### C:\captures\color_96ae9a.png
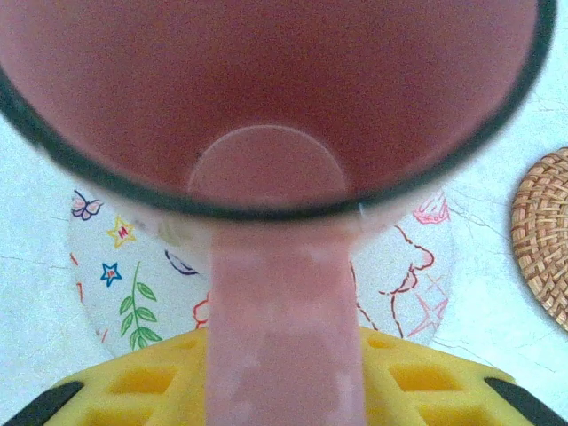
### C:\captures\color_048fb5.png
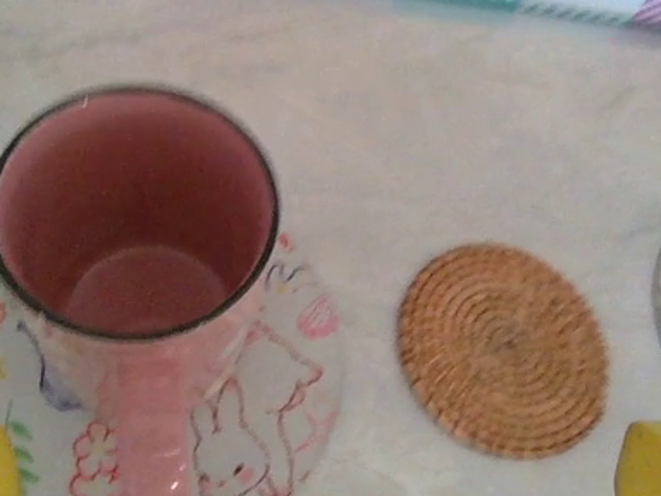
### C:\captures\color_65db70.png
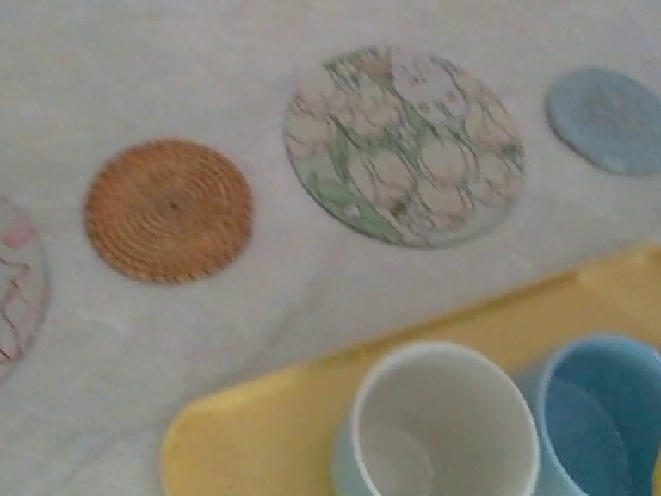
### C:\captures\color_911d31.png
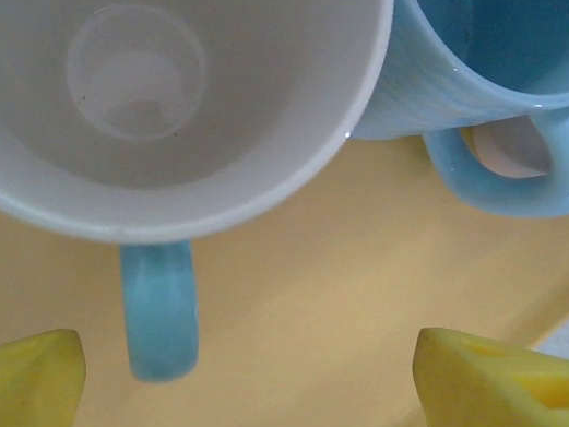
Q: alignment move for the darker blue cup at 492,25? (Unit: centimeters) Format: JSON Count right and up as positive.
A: {"right_cm": 9.8, "up_cm": 5.7}
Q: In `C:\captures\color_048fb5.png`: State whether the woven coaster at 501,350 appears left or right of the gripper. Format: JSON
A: {"answer": "right"}
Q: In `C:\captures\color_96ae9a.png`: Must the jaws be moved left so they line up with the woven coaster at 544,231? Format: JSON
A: {"answer": false}
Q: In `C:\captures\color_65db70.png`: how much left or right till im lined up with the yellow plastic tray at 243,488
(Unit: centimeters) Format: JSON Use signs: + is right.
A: {"right_cm": -3.6}
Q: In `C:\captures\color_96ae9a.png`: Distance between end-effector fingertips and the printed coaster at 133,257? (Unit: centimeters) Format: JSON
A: {"answer_cm": 9.0}
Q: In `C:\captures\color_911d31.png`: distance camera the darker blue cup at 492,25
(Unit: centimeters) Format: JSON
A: {"answer_cm": 17.0}
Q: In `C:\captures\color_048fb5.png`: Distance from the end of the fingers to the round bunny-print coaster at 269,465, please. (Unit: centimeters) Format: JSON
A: {"answer_cm": 20.6}
